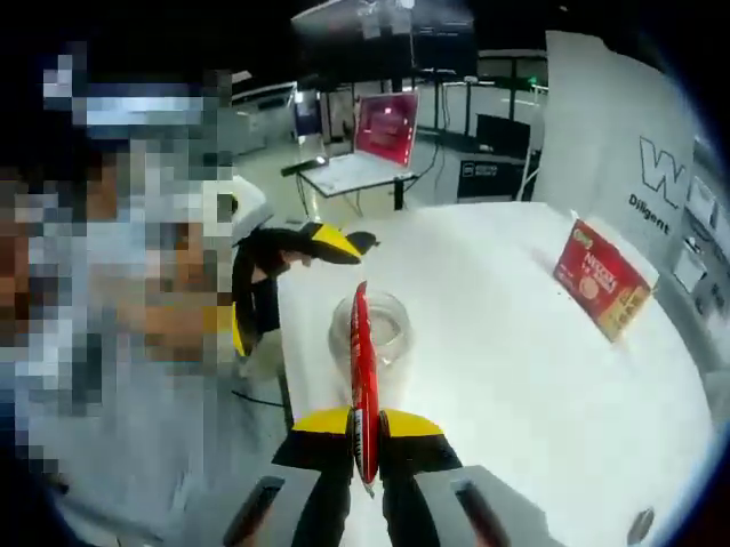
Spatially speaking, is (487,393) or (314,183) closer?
(487,393)

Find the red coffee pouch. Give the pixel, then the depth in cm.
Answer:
(362, 383), 11.6 cm

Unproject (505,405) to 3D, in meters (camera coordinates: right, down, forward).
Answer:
(0.202, 0.184, 0.264)

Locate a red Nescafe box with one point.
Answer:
[600,280]

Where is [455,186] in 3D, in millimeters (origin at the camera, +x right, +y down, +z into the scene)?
(850, -841, 2093)

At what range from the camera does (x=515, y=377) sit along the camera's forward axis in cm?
29.7

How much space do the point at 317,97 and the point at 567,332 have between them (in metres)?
5.41

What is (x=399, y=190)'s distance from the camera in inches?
33.61

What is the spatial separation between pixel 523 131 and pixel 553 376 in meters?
3.23

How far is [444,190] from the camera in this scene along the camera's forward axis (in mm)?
2234

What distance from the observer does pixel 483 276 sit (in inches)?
19.06

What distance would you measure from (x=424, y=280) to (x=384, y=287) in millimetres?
84

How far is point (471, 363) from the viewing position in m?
0.33

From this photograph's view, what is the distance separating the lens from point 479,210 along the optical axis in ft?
2.50

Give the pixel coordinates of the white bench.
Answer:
(502, 389)

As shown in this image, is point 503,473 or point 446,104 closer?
point 503,473

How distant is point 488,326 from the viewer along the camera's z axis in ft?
1.25

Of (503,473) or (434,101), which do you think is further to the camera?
(434,101)

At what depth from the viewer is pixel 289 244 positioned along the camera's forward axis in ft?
0.72

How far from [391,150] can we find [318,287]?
0.47m

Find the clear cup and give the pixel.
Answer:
(377, 328)
